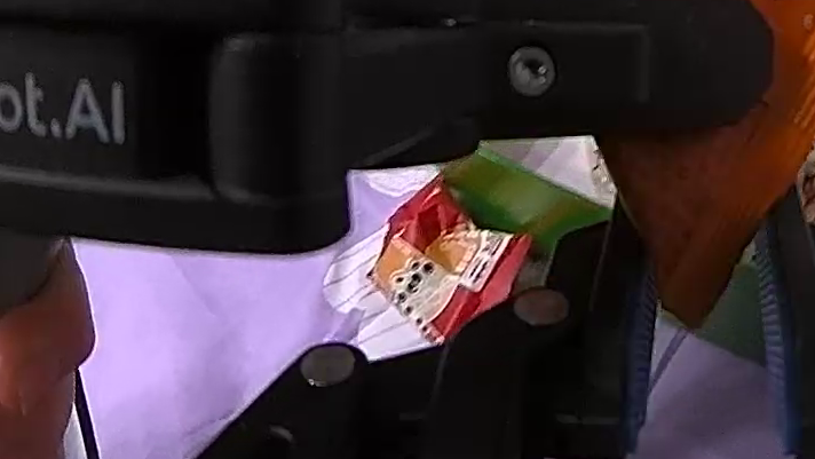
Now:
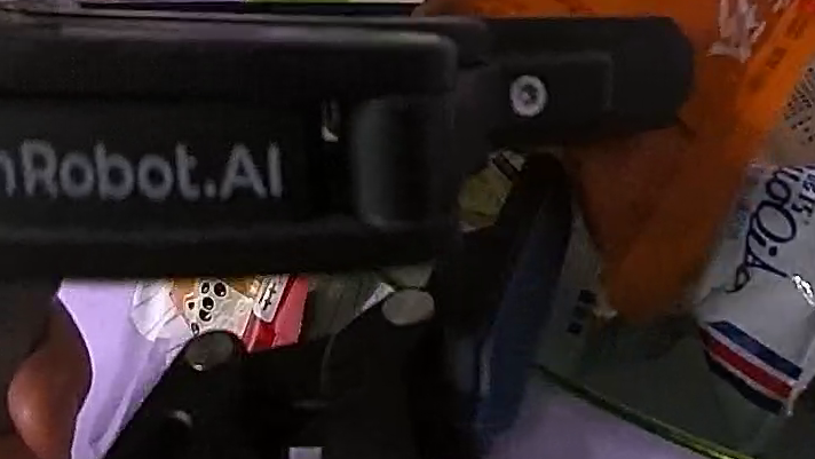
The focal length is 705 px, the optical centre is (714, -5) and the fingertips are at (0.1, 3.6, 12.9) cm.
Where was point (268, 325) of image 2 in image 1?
[476, 295]
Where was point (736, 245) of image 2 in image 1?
out of view
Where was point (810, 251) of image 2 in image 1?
out of view
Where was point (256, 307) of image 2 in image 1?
[465, 280]
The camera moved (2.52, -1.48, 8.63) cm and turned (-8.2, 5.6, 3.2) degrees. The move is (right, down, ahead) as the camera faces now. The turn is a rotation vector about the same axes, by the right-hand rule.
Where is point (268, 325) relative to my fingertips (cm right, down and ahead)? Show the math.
Match in image 1: (476, 295)
Lens distortion: too large to triangulate
Depth by eye: about 17.1 cm
Right of the camera: about -14.1 cm
Down from the camera: about 10.4 cm
Offset = (right, down, depth) - fingertips = (-14.1, 10.4, 17.1) - (0.1, 3.6, 12.9) = (-14.2, 6.8, 4.2) cm
If I closed now, would that point be between the fingertips? no
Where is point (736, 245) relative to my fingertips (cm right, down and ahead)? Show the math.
Match in image 1: out of view, so can't triangulate
Depth by eye: about 12.8 cm
Right of the camera: about 0.4 cm
Down from the camera: about 4.7 cm
Offset = (right, down, depth) - fingertips = (0.4, 4.7, 12.8) - (0.1, 3.6, 12.9) = (0.3, 1.1, -0.1) cm
If I closed now, would that point be between the fingertips? maybe
